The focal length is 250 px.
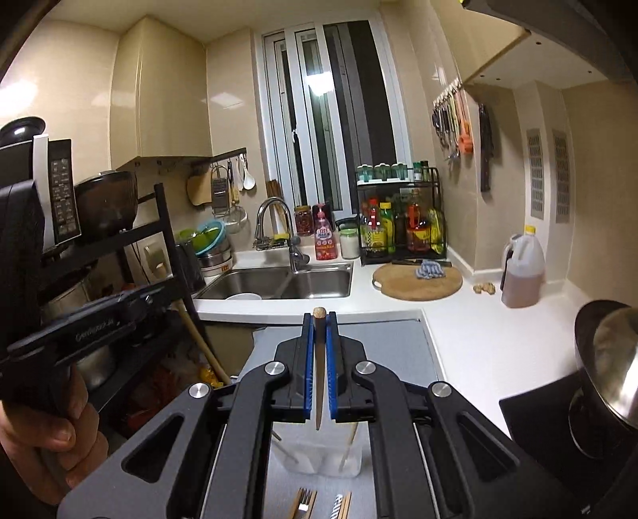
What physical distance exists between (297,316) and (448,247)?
73.9 centimetres

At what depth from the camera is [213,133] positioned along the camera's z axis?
1186 millimetres

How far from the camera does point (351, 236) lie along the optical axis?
1.19m

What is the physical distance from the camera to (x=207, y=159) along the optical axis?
124.5 cm

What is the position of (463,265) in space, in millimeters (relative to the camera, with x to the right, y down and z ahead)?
(554, 15, 822)

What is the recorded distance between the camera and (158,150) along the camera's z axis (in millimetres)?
818

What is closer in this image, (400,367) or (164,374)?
(400,367)

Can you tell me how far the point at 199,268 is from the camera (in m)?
1.06

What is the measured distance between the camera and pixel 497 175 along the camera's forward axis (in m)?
0.61

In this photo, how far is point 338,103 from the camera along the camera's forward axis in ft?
3.69

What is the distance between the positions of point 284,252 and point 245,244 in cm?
24.5

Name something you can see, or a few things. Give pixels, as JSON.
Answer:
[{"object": "wooden chopstick", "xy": [319, 371]}, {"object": "clear plastic container", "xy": [324, 455]}]

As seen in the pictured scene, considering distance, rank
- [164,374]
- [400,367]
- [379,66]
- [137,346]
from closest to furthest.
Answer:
[400,367]
[137,346]
[164,374]
[379,66]

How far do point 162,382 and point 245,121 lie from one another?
1.31 m

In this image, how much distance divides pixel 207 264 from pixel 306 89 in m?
1.12

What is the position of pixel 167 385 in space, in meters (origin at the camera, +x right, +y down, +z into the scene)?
(-0.569, 0.467, 0.704)

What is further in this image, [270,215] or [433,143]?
[270,215]

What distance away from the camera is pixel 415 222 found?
40.52 inches
